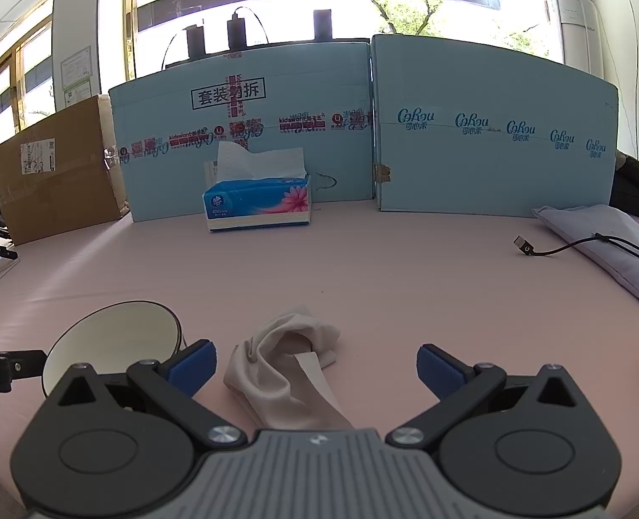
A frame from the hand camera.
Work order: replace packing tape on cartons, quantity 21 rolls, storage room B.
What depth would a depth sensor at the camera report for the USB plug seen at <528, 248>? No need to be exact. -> 335 mm
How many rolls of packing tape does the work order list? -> The work order lists 21 rolls of packing tape.
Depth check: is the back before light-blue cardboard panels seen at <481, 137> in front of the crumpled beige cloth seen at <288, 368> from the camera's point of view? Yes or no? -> no
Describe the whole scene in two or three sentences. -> A black gripper reaches over a table with a pink covering, where a crumpled light-coloured cloth lies between its jaws and a round, pale pan-like object sits to the left. Further back are a tissue pack, a black cable and a brown cardboard box, with large light blue cardboard panels standing upright behind them. Bright windows are visible in the background.
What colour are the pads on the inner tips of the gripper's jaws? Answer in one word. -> Blue
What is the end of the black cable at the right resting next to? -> A pale lavender, cushion-like item
